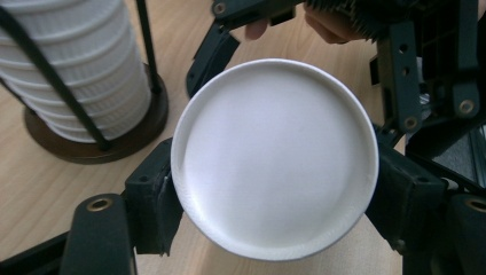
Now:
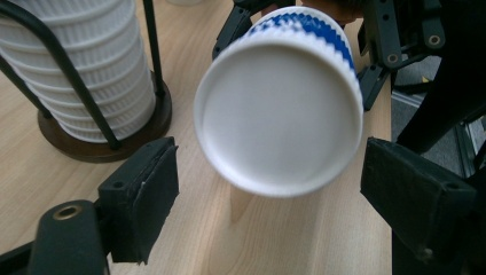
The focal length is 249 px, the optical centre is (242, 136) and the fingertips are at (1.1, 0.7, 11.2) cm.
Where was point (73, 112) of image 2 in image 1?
[57, 111]
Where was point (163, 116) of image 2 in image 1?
[158, 114]
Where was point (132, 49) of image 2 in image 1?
[119, 43]
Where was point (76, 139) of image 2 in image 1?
[63, 138]
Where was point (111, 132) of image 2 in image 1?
[99, 132]
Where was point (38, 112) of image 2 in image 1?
[24, 109]
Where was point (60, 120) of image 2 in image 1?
[44, 119]
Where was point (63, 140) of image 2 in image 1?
[50, 139]
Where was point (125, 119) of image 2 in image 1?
[115, 119]
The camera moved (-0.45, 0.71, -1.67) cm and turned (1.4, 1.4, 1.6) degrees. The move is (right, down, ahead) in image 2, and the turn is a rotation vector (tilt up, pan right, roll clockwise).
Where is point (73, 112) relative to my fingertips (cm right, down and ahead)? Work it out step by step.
Same point in image 1: (57, 111)
Lens distortion: small
Without the rotation = (57, 111) rotated by (-1.4, -1.4, -1.6) degrees = (47, 122)
Disparity in x = 47 - 73 = -26 px
Pixels from centre = 47 - 242 = -195 px
Depth = (focal length * move right - pixels from centre * move ahead) / disparity = (249 * (-0.45) - (-195) * (-1.67)) / (-26) = (-112.05 - 325.65) / (-26) = -437.7 / (-26) = 16.8 cm
Right of the camera = (x - centre x) * depth / focal length = (73 - 242) * 16.8 / 249 = -11.4 cm
Down from the camera = (y - centre y) * depth / focal length = (112 - 136) * 16.8 / 249 = -1.6 cm
From the fingertips = (right, down, depth) - fingertips = (-11.4, -1.6, 16.8) - (1.1, 0.7, 11.2) = (-12.5, -2.3, 5.6) cm
Between the fingers? no
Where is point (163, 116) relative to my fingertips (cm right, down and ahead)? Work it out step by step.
Same point in image 1: (158, 114)
Lens distortion: small
Without the rotation = (158, 114) rotated by (-1.4, -1.4, -1.6) degrees = (151, 122)
Disparity in x = 151 - 163 = -12 px
Pixels from centre = 151 - 242 = -91 px
Depth = (focal length * move right - pixels from centre * move ahead) / disparity = (249 * (-0.45) - (-91) * (-1.67)) / (-12) = (-112.05 - 151.97) / (-12) = -264.02 / (-12) = 22.0 cm
Right of the camera = (x - centre x) * depth / focal length = (163 - 242) * 22.0 / 249 = -7.0 cm
Down from the camera = (y - centre y) * depth / focal length = (116 - 136) * 22.0 / 249 = -1.8 cm
From the fingertips = (right, down, depth) - fingertips = (-7.0, -1.8, 22.0) - (1.1, 0.7, 11.2) = (-8.1, -2.5, 10.8) cm
Between the fingers? no
